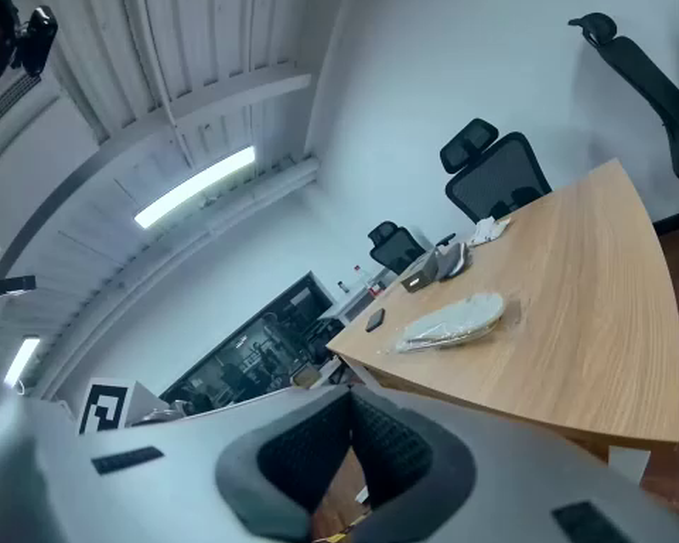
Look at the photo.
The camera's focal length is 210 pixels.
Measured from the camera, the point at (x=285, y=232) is 3.22 metres away.
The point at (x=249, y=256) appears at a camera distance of 3.01 metres.
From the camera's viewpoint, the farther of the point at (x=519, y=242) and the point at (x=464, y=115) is the point at (x=464, y=115).
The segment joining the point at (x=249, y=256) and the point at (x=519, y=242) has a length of 3.10 metres.
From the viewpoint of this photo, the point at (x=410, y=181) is 1.93 metres away.
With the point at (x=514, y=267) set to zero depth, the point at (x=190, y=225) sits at 2.04 metres.
